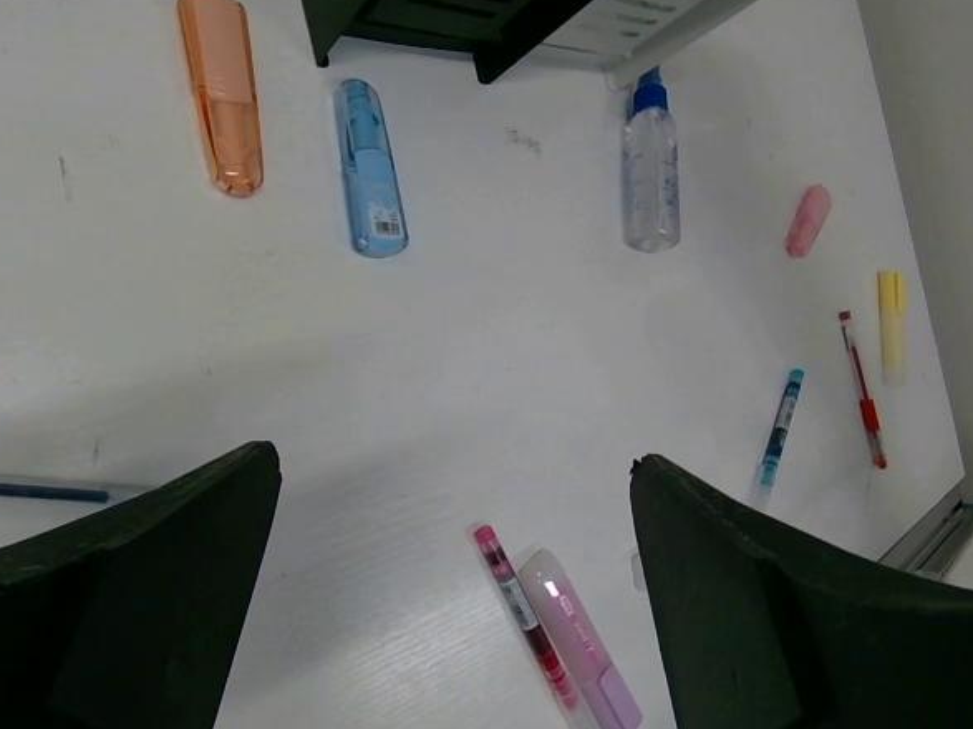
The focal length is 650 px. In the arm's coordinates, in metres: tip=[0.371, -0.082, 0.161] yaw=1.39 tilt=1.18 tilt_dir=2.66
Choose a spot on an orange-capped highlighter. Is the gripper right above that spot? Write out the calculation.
Orange-capped highlighter: at (214, 20)
Where the gripper would land: (253, 490)
Gap right in the image: about -0.036 m
Gap up in the image: about 0.194 m
Image right, in the arm's axes = (cos(yaw), sin(yaw)) = (cos(1.39), sin(1.39)) = (0.180, 0.984)
Image up, in the arm's axes = (-sin(yaw), cos(yaw)) = (-0.984, 0.180)
Move = gap right * image right + gap up * image up = -0.036 * (0.180, 0.984) + 0.194 * (-0.984, 0.180) = (-0.197, -0.001) m
Goal = tip + move = (0.371, -0.082) + (-0.197, -0.001) = (0.174, -0.083) m
Distance to move = sqrt((-0.197)^2 + (-0.001)^2) = 0.197 m
Lined up (within 0.02 m)? 0.197 >= 0.02, so no
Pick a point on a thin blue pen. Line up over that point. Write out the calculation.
Thin blue pen: at (773, 451)
Where the gripper would land: (253, 490)
Gap right in the image: about 0.386 m
Gap up in the image: about 0.042 m
Image right, in the arm's axes = (cos(yaw), sin(yaw)) = (cos(1.39), sin(1.39)) = (0.180, 0.984)
Image up, in the arm's axes = (-sin(yaw), cos(yaw)) = (-0.984, 0.180)
Move = gap right * image right + gap up * image up = 0.386 * (0.180, 0.984) + 0.042 * (-0.984, 0.180) = (0.028, 0.387) m
Goal = tip + move = (0.371, -0.082) + (0.028, 0.387) = (0.399, 0.305) m
Distance to move = sqrt(0.028^2 + 0.387^2) = 0.388 m
Already lined up (within 0.02 m)? 0.388 >= 0.02, so no
